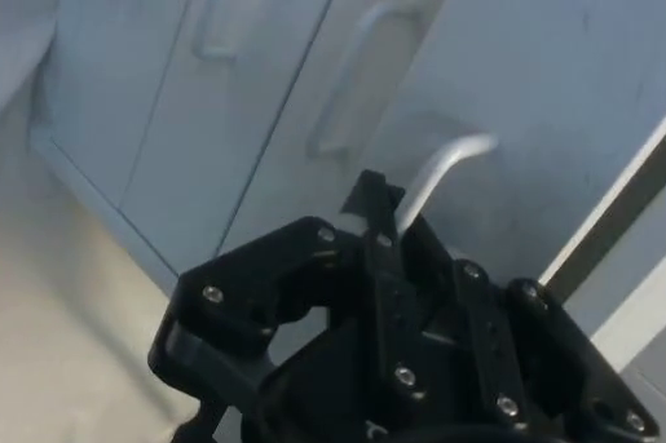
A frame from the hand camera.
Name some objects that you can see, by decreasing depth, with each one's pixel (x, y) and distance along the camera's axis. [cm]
- light gray cabinet: [109, 58], 43.3 cm
- light gray cabinet: [229, 76], 37.5 cm
- light gray cabinet: [354, 66], 31.9 cm

